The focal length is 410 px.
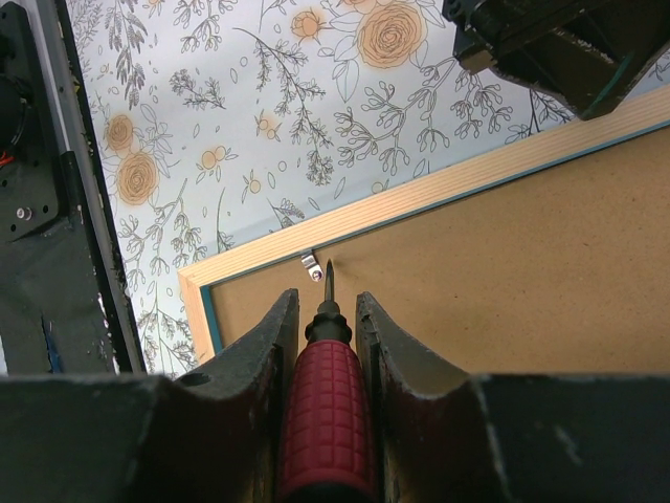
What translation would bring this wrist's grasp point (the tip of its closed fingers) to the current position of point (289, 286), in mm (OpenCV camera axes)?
(-24, 2, 93)

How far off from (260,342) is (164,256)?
217 mm

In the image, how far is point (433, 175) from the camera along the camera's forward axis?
205 mm

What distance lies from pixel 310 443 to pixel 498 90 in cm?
20.2

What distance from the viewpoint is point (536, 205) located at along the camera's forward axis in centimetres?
19.7

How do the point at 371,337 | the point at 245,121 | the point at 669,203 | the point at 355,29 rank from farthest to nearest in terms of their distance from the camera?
1. the point at 245,121
2. the point at 355,29
3. the point at 669,203
4. the point at 371,337

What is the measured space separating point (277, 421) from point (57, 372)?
31.3 centimetres

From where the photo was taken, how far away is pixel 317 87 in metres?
0.251

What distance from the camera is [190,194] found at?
0.283 metres

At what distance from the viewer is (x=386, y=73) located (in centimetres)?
23.6

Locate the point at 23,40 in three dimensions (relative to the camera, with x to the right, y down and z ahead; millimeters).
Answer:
(-256, -175, 336)

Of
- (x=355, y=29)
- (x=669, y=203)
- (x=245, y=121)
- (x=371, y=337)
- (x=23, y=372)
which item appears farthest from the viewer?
(x=23, y=372)

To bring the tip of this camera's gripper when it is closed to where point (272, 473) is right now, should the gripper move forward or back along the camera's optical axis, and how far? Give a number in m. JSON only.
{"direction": "back", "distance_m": 0.070}

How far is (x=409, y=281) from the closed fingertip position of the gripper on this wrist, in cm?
8.0

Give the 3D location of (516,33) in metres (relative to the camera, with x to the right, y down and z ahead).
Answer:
(0.052, -0.063, 0.116)

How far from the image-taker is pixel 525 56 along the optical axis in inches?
5.76

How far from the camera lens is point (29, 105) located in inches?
12.91

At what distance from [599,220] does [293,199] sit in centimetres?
16.2

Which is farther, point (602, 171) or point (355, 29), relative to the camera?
point (355, 29)

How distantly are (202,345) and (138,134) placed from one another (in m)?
0.166

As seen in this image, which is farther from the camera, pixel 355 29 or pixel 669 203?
pixel 355 29

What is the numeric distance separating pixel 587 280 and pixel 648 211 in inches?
1.54

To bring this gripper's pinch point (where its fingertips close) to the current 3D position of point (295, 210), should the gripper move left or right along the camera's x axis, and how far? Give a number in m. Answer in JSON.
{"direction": "left", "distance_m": 0.021}

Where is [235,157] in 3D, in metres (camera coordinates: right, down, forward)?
(-0.065, -0.063, 0.271)

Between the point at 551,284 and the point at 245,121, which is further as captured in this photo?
the point at 245,121

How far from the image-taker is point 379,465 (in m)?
0.082

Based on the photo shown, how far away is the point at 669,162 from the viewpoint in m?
0.179
